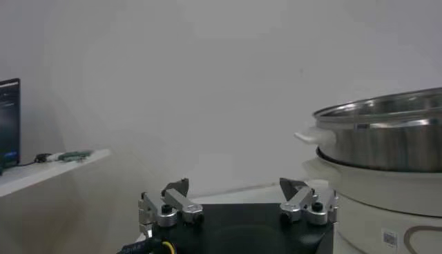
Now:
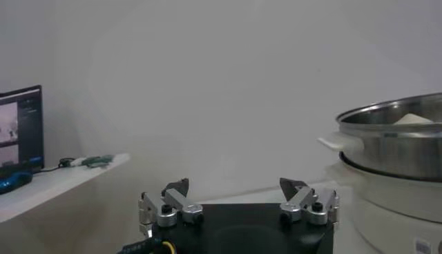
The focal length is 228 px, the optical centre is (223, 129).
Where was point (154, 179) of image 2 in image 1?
[136, 177]
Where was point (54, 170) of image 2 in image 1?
[28, 164]
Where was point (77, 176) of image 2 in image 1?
[52, 169]
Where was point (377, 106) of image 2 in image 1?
[354, 104]
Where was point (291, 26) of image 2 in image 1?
[275, 25]
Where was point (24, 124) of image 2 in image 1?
[0, 117]
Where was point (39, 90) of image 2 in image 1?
[18, 83]
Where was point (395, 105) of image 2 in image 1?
[371, 104]
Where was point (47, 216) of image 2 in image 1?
[24, 215]
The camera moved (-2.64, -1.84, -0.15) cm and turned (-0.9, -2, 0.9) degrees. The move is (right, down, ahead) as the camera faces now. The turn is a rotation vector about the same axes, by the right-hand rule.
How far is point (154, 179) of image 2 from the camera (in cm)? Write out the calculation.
In image 1: (136, 177)
Lens distortion: small
Without the rotation = (136, 177) rotated by (0.9, 2, -0.9) degrees = (146, 174)
Disparity in x = 146 - 154 = -8 px, too small to triangulate
Estimated depth ≈ 75.0 cm
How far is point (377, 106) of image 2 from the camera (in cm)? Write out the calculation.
In image 1: (354, 104)
Lens distortion: small
Without the rotation = (354, 104) rotated by (0.9, 2, -0.9) degrees = (365, 98)
Disparity in x = 365 - 377 = -12 px
Pixels from centre = 365 - 223 = 142 px
Depth = (focal length · move right - pixels from centre · move ahead) / disparity = (228 · (-2.64) - 142 · (-0.15)) / (-12) = (-601.92 - (-21.3)) / (-12) = -580.62 / (-12) = 48.4 cm
